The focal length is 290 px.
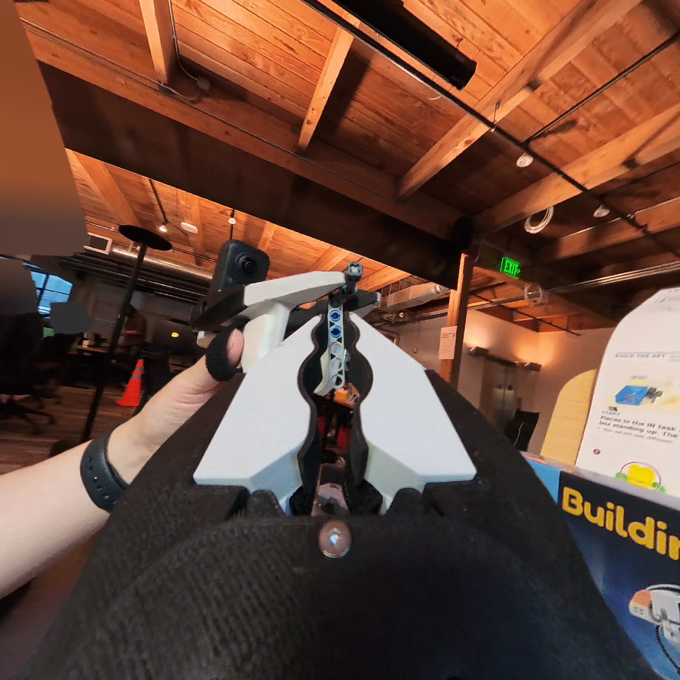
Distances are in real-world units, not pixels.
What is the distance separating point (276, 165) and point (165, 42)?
1134 millimetres

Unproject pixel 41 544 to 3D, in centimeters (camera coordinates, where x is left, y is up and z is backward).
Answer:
(22.0, -15.0, -21.0)

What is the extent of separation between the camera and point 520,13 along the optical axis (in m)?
1.834

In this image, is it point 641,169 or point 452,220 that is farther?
point 452,220

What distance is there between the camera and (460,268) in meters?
3.807

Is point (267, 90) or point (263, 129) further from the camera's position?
point (263, 129)

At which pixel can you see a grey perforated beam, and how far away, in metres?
(335,353), 0.138 metres

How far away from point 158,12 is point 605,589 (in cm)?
339.6

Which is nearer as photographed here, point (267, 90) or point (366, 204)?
point (267, 90)

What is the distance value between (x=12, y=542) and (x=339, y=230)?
326.1cm

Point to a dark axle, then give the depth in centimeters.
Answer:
[353,279], 14.1 centimeters

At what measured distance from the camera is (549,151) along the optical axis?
108.06 inches

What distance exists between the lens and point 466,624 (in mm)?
41

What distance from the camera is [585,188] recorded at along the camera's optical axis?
2546 millimetres

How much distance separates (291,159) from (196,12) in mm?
1161

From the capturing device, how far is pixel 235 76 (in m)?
2.581

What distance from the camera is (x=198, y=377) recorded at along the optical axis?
0.204 m

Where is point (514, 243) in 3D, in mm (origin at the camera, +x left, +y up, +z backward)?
(-2550, 1403, -4162)

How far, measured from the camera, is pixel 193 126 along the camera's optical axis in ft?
8.643
